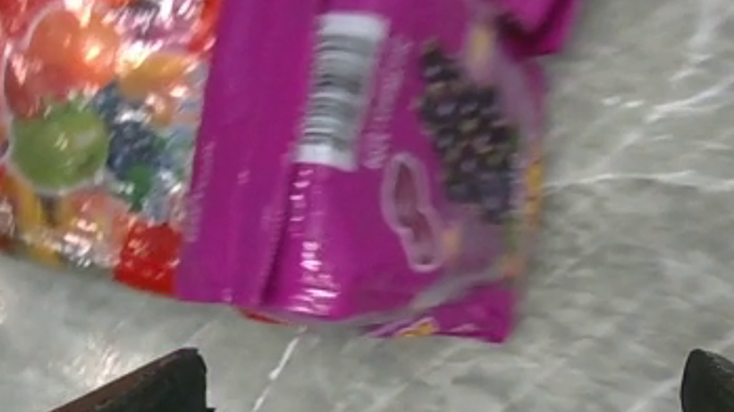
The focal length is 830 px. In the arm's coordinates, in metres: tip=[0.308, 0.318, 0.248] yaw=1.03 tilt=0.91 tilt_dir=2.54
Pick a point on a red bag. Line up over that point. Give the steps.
Red bag: at (43, 99)
Going straight down, the gripper lands at: (428, 327)
Offset right in the image ≈ -0.149 m
Offset up in the image ≈ 0.088 m
Image right, in the arm's axes = (cos(yaw), sin(yaw)) = (cos(1.03), sin(1.03)) = (0.515, 0.857)
Image up, in the arm's axes = (-sin(yaw), cos(yaw)) = (-0.857, 0.515)
Move = offset right × image right + offset up × image up = -0.149 × (0.515, 0.857) + 0.088 × (-0.857, 0.515) = (-0.152, -0.082) m
Target = tip + move = (0.308, 0.318) + (-0.152, -0.082) = (0.156, 0.236) m
Length of the move = √((-0.152)² + (-0.082)²) = 0.173 m
Lined up to begin with (within 0.02 m)? 0.173 ≥ 0.02, so no
